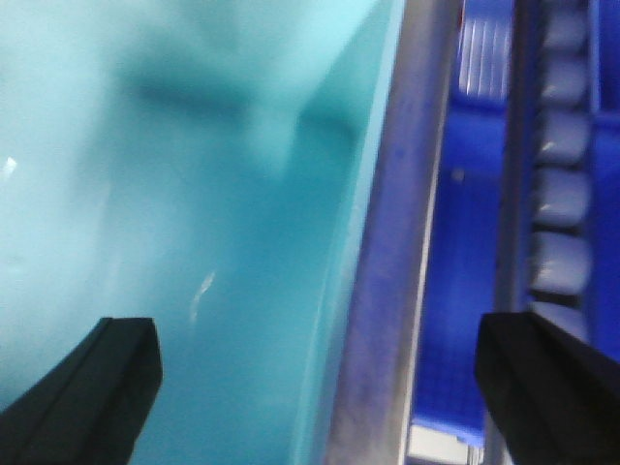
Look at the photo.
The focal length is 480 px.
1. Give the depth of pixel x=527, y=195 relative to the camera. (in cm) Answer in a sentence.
The distance from the camera to pixel x=527, y=195 is 24.1 cm.
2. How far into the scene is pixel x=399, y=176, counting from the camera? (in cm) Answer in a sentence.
The camera sees pixel x=399, y=176 at a depth of 23.4 cm.
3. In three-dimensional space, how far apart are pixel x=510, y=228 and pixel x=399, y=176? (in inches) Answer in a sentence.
A string stretched from pixel x=510, y=228 to pixel x=399, y=176 would measure 3.0 in.
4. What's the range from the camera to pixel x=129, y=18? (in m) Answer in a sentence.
The estimated depth of pixel x=129, y=18 from the camera is 0.202 m.
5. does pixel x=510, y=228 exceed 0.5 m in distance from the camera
No.
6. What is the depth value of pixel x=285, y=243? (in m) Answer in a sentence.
Pixel x=285, y=243 appears at a camera distance of 0.232 m.
